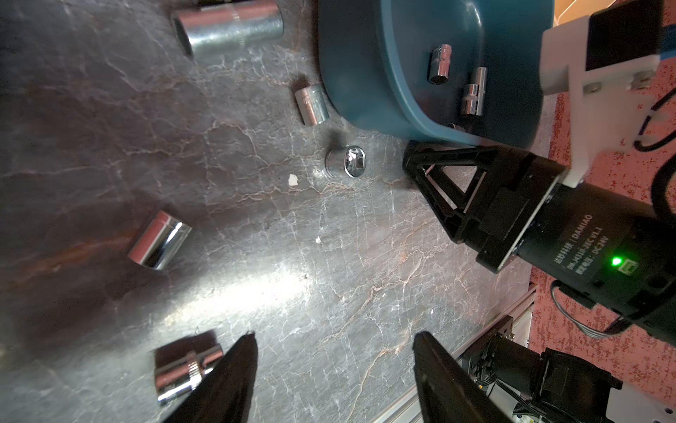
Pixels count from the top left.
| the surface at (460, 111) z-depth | 26.2 cm |
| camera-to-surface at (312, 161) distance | 15.7 cm |
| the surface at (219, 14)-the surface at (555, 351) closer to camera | the surface at (219, 14) |
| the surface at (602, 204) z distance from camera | 13.1 cm |
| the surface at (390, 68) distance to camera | 9.8 cm |
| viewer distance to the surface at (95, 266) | 9.8 cm |
